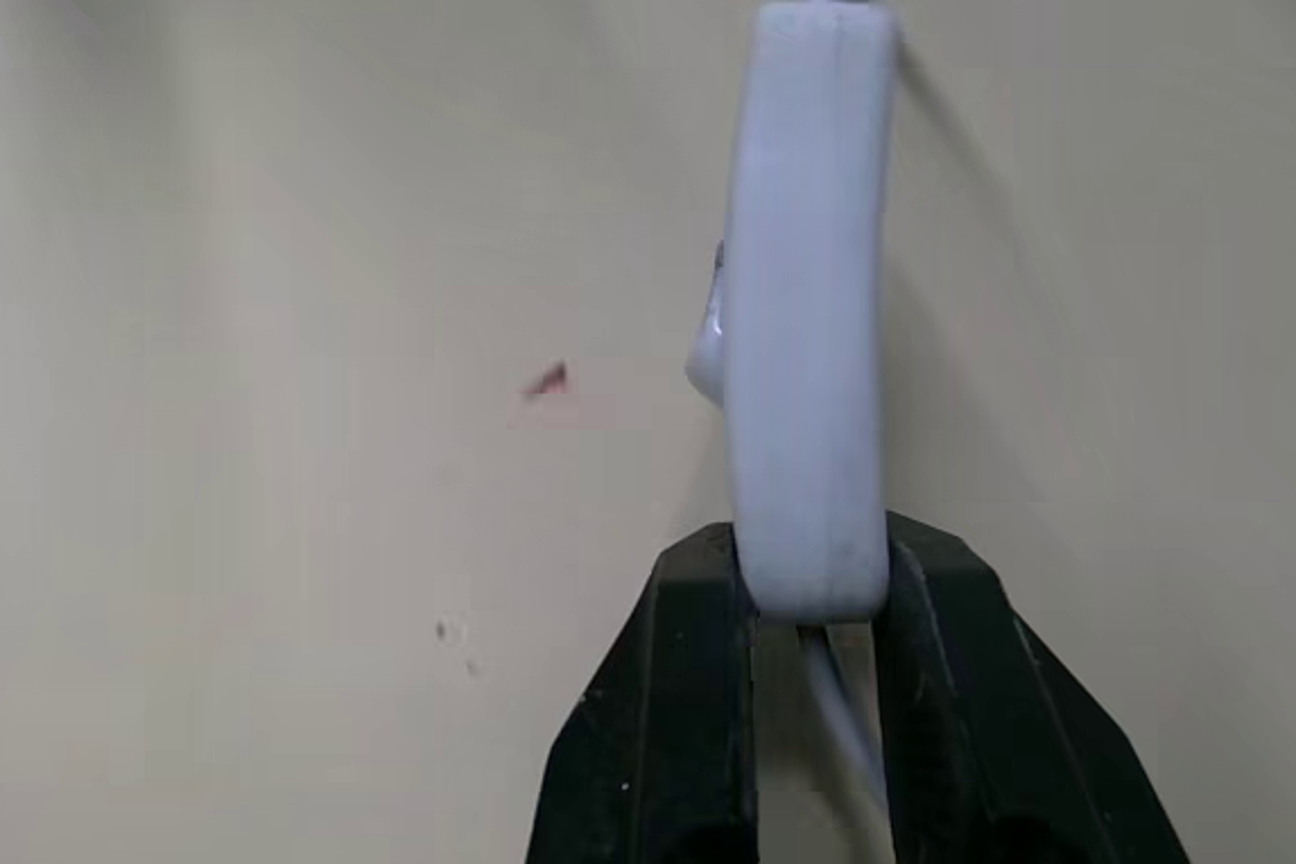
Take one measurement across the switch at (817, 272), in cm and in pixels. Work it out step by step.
Real size ≈ 1.5 cm
Opposite edges: (715, 271), (877, 274)
Size in pixels = sqrt((877 - 715)^2 + (274 - 271)^2) = 162 px
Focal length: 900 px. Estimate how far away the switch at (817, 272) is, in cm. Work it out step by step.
Distance from the camera = focal length * real size / size in pixels = 900 * 1.5 / 162 = 8.3 cm
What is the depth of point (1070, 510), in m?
0.12
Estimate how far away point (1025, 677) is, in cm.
6.8
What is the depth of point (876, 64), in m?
0.08
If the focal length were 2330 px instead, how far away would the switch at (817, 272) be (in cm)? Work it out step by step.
Distance from the camera = focal length * real size / size in pixels = 2330 * 1.5 / 162 = 21.6 cm
